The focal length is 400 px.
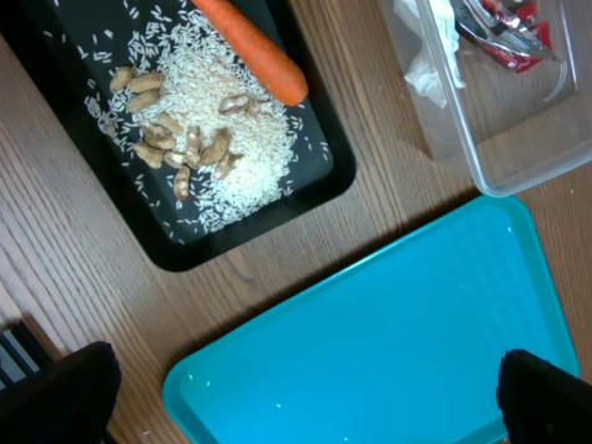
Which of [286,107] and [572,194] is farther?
[572,194]

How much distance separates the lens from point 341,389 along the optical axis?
43.4 centimetres

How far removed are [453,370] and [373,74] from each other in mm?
335

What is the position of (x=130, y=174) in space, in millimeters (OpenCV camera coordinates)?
(-138, -40, 340)

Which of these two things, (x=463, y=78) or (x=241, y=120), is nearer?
(x=241, y=120)

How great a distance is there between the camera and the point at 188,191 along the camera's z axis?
350 mm

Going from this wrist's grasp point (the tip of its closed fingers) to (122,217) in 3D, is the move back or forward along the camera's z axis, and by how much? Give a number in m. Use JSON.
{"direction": "forward", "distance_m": 0.224}

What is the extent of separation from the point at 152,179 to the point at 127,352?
17.2cm

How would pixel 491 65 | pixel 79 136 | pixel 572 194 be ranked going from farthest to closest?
pixel 572 194 → pixel 491 65 → pixel 79 136

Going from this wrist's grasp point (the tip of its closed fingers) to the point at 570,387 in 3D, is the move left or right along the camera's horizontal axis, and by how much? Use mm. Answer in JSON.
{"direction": "right", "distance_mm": 48}

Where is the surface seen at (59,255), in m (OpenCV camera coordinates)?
(-0.205, 0.029, 0.353)

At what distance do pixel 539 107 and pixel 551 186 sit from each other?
0.274 ft

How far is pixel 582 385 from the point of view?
0.233 feet

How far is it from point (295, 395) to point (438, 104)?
0.322 m

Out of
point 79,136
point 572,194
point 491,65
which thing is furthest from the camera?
point 572,194

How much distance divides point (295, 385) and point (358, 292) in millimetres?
122

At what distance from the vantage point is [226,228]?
36.5 centimetres

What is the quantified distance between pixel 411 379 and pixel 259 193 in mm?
273

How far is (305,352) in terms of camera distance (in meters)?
0.414

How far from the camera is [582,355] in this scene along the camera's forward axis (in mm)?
474

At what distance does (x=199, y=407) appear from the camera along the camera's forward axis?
415 mm

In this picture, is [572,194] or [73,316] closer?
[73,316]

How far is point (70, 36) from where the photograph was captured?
12.05 inches

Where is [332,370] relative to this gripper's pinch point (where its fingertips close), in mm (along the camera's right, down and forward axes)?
(37, 125, 330)

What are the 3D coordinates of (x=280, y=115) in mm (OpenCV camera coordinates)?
(-13, -90, 341)

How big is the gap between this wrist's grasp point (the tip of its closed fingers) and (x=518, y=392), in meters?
0.048

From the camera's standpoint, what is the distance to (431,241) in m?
0.398
